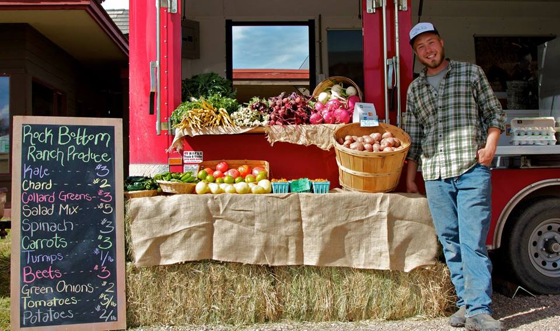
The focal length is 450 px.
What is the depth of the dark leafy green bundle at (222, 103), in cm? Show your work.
Edge pixels: (204, 96), (238, 109)
True size ≈ 35.6 cm
Apparent size = √((238 − 204)² + (109 − 96)²) = 36 px
Distance from the camera = focal length × true size / apparent size = 450 × 35.6 / 36 = 445.0 cm
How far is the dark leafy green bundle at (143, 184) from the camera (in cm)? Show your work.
Edge pixels: (124, 187), (158, 185)
True size ≈ 29.8 cm
Apparent size = √((158 − 124)² + (187 − 185)²) = 34 px
Distance from the camera = focal length × true size / apparent size = 450 × 29.8 / 34 = 394.4 cm
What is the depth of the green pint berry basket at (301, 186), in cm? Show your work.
Edge pixels: (289, 185), (311, 185)
True size ≈ 19.2 cm
Apparent size = 311 − 289 = 22 px
Distance from the camera = focal length × true size / apparent size = 450 × 19.2 / 22 = 392.7 cm
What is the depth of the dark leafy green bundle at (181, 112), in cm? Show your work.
Edge pixels: (171, 126), (198, 100)
True size ≈ 34.8 cm
Apparent size = √((198 − 171)² + (126 − 100)²) = 37 px
Distance from the camera = focal length × true size / apparent size = 450 × 34.8 / 37 = 423.2 cm
